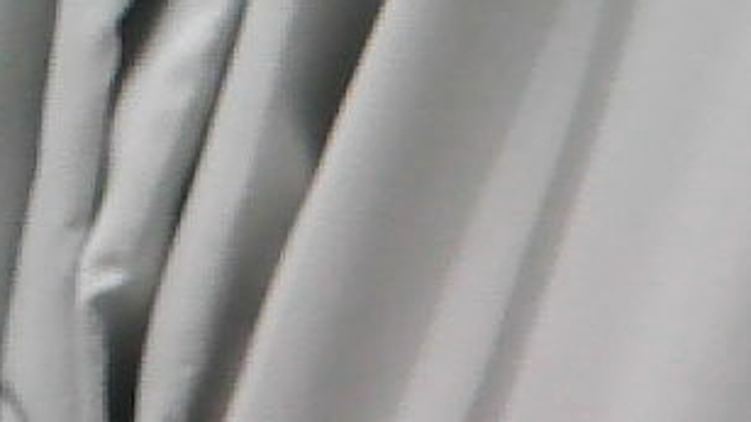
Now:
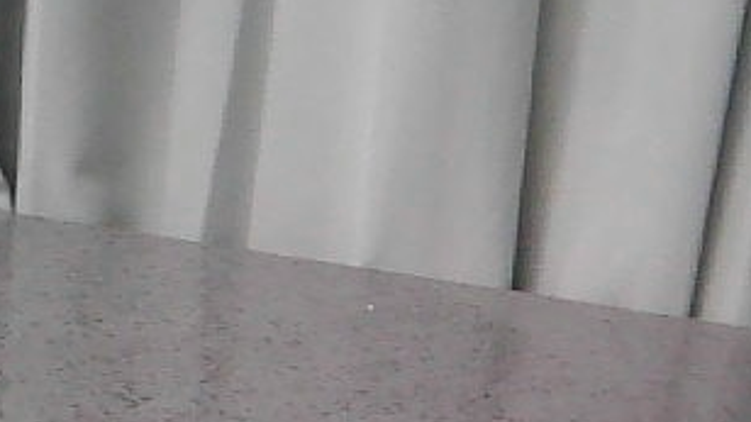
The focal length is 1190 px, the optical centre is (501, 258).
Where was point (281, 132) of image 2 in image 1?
out of view
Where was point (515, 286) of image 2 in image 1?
out of view
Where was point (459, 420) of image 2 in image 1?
out of view
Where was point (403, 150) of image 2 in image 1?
out of view
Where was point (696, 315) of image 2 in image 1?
out of view
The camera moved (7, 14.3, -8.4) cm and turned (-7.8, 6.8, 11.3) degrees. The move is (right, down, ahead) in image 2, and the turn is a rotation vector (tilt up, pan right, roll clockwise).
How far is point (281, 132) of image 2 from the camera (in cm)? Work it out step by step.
In image 1: out of view, so can't triangulate
Depth by eye ≈ 71.2 cm
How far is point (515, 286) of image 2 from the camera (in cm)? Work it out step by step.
In image 1: out of view, so can't triangulate
Depth by eye ≈ 73.1 cm
